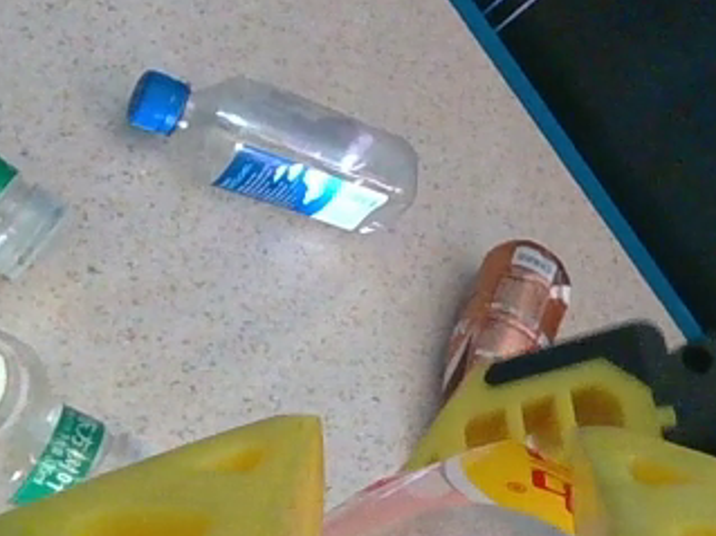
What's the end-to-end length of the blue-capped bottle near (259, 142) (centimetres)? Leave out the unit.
16.3
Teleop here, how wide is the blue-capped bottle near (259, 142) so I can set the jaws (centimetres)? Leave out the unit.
6.1
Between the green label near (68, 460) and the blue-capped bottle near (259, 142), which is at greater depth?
blue-capped bottle
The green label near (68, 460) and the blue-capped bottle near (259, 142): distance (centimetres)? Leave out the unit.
18.6
